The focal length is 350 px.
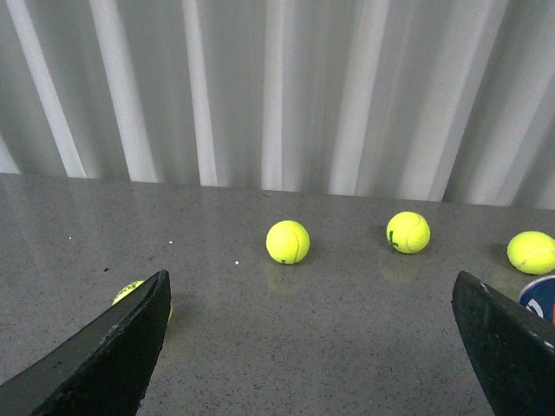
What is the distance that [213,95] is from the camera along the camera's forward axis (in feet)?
2.132

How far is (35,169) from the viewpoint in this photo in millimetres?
808

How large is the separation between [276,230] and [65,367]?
467 mm

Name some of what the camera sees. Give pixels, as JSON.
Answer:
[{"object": "ball", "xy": [127, 289]}]

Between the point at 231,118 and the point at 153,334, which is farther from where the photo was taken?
the point at 231,118

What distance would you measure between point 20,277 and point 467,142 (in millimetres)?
818

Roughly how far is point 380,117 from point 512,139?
255 millimetres

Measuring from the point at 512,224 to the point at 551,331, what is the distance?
0.744 m

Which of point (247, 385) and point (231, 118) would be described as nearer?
point (247, 385)

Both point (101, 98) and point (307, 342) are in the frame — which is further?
point (101, 98)

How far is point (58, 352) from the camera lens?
6.7cm

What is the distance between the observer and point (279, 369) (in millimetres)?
386

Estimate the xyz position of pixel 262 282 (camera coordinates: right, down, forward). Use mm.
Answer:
(-21, 101, 507)

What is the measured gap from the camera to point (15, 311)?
442 millimetres

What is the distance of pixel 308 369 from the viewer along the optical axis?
0.388 meters

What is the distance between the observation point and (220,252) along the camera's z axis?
56.0 cm

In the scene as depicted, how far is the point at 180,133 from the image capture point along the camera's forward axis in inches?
28.54

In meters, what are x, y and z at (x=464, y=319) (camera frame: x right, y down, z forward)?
(0.051, 0.029, 0.094)
